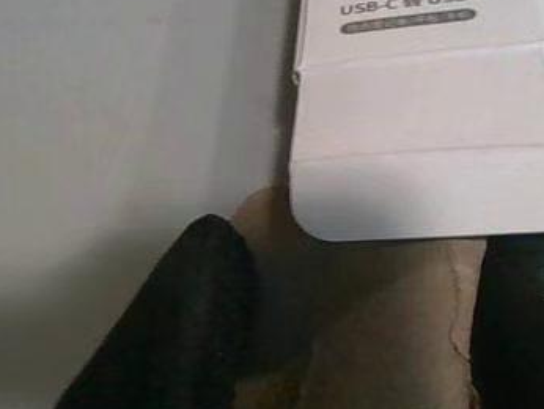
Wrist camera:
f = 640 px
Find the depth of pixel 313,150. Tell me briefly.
About 9.1 centimetres from the camera.
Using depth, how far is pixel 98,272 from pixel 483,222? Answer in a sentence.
I'd say 6.3 centimetres.
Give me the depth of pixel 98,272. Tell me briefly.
Looks like 10.9 centimetres.
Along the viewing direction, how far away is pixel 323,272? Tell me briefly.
9.4 centimetres.
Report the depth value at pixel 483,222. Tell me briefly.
Approximately 8.3 centimetres.
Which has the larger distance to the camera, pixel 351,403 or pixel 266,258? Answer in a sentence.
Pixel 266,258 is further.
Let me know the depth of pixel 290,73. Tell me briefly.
Close to 13.3 centimetres.
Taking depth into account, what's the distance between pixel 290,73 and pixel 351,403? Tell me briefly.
Roughly 7.6 centimetres in a straight line.
